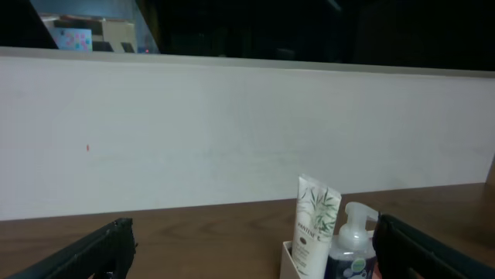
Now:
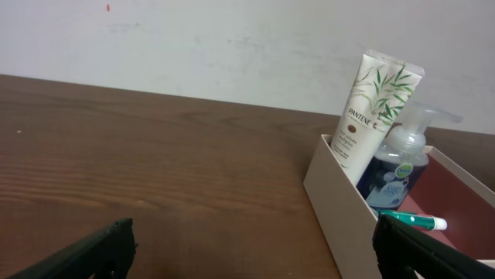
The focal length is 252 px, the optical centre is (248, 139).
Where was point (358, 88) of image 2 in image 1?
[300, 205]
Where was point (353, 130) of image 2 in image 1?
[304, 242]
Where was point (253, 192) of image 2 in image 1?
out of view
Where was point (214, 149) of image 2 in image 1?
[193, 265]
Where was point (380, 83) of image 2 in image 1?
[315, 201]
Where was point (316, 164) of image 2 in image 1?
[284, 270]
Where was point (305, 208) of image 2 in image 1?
out of view
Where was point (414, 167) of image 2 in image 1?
[366, 260]
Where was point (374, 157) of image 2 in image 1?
[330, 259]
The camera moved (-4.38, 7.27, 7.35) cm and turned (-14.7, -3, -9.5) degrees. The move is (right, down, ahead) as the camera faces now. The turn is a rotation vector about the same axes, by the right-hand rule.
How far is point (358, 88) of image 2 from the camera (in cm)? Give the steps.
Same point in image 1: (300, 205)
Lens distortion: small
With the camera's turn undone = (300, 205) rotated by (14.7, 3, 9.5) degrees = (306, 148)
Disparity in y = 148 - 88 = 60 px
Pixels from centre = 148 - 139 = 9 px
Depth = (focal length * move down - pixels from centre * move ahead) / disparity = (252 * 7.27 - 9 * 7.35) / 60 = (1832.04 - 66.15) / 60 = 1765.89 / 60 = 29.4 cm
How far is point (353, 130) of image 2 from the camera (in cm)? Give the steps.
Same point in image 1: (304, 242)
Lens distortion: small
With the camera's turn undone = (304, 242) rotated by (14.7, 3, 9.5) degrees = (302, 181)
Disparity in x = 302 - 353 = -51 px
Pixels from centre = 302 - 248 = 54 px
Depth = (focal length * move right - pixels from centre * move ahead) / disparity = (252 * (-4.38) - 54 * 7.35) / (-51) = (-1103.76 - 396.9) / (-51) = -1500.66 / (-51) = 29.4 cm
